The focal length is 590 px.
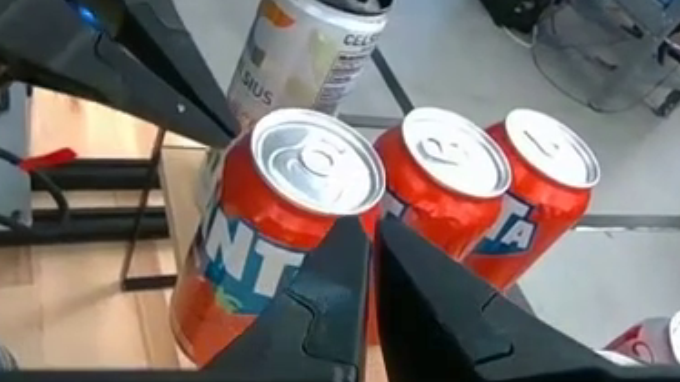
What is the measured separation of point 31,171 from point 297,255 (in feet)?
1.069

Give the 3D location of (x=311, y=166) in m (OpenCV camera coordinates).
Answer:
(-0.010, -0.009, 0.217)

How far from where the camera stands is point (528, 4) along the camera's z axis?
3.095m

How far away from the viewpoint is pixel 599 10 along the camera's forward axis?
10.557 feet

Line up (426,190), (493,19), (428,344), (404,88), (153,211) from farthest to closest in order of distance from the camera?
1. (493,19)
2. (404,88)
3. (153,211)
4. (426,190)
5. (428,344)

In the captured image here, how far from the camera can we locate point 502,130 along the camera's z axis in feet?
0.965

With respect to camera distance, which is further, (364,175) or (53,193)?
(53,193)

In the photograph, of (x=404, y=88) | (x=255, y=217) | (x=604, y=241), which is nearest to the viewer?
(x=255, y=217)

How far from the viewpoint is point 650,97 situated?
3.200 meters

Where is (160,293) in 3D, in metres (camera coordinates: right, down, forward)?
(-0.138, 0.079, 0.459)

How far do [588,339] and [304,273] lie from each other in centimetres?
195.3

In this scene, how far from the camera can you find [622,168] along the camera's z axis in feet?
8.626

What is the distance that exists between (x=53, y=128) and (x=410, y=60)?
219.9 centimetres

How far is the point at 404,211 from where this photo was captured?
0.820 ft

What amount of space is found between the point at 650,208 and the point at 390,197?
2.566m

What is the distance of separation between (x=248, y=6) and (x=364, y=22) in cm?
226.7

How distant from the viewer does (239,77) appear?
0.279m

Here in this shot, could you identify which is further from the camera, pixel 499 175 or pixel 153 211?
pixel 153 211

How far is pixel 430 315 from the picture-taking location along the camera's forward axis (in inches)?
2.84

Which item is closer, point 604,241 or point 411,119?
point 411,119

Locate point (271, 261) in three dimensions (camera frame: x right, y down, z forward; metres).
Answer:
(-0.025, 0.025, 0.217)

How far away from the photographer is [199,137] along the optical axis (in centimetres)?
18.9

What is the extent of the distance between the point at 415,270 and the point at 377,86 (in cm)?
231.9
